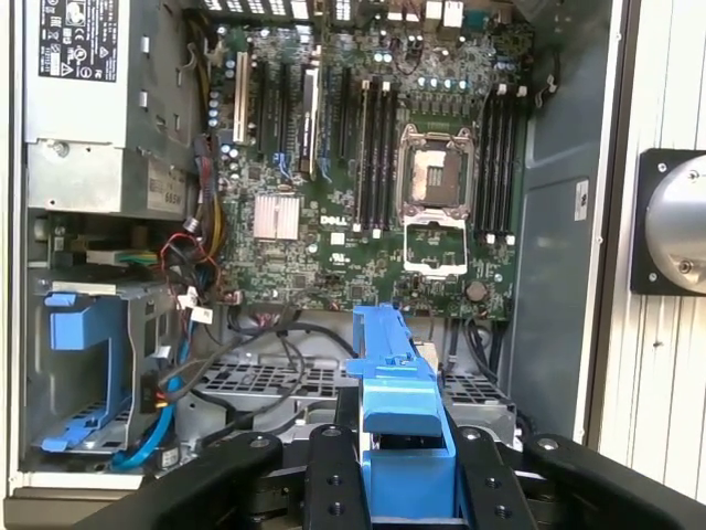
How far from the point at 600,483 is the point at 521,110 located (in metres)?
0.424

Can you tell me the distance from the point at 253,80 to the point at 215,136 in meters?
0.067

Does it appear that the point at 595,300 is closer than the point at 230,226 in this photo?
Yes

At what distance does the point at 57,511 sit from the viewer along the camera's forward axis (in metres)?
0.297

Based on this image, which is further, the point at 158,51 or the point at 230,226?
the point at 230,226

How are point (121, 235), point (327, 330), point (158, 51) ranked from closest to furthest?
point (158, 51)
point (121, 235)
point (327, 330)

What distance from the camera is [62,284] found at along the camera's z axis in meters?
0.307

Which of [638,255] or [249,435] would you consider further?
[638,255]

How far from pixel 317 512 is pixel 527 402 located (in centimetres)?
38.3

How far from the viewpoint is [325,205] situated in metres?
0.446

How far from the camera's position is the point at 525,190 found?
446 mm

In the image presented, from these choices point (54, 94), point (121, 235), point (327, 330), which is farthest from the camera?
point (327, 330)

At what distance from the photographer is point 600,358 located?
12.24 inches

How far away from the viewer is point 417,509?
0.103m

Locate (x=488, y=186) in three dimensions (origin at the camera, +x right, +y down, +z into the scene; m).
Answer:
(0.140, -0.087, 0.447)

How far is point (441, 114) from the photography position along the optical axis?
1.450ft

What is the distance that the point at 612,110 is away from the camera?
0.304 meters

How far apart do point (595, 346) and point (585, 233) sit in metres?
0.084

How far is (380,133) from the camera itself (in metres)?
0.441

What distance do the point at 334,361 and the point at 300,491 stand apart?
14.52 inches

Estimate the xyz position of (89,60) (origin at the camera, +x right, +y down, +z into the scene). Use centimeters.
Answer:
(-17.4, -14.0, 28.7)

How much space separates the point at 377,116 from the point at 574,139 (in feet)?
0.600

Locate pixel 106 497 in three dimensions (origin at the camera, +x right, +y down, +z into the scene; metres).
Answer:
(-0.170, 0.156, 0.299)
